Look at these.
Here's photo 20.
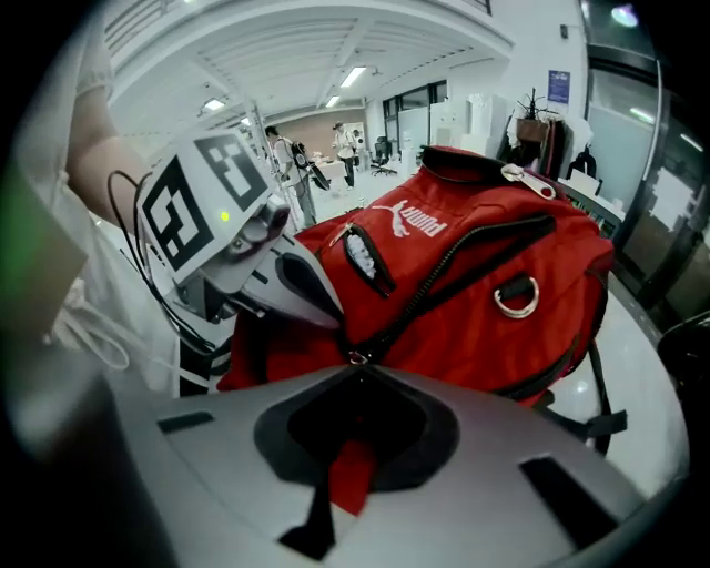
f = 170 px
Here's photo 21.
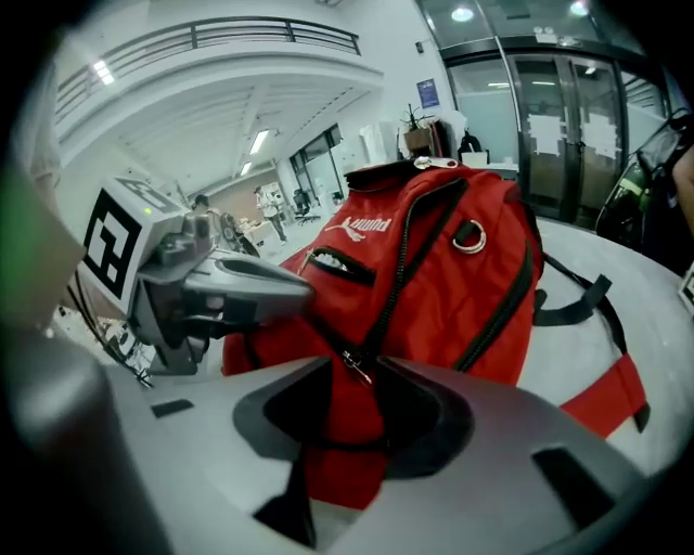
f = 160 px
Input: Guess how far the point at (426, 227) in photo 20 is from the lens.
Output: 0.167 metres
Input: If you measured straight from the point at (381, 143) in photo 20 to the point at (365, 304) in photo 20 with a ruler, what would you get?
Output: 5.511 metres
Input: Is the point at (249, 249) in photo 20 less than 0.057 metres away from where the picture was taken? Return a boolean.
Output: false
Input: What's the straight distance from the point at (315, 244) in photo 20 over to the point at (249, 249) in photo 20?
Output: 0.158 metres
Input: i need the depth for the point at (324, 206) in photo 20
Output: 3.157 metres
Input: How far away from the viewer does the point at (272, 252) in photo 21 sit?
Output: 3.693 metres
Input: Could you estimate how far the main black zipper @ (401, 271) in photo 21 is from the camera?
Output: 0.137 metres
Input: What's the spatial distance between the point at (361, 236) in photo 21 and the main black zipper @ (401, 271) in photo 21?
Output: 0.080 metres
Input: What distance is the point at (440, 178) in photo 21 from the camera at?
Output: 0.141 metres
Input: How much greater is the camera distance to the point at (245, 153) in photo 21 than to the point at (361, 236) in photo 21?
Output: 2.919 metres
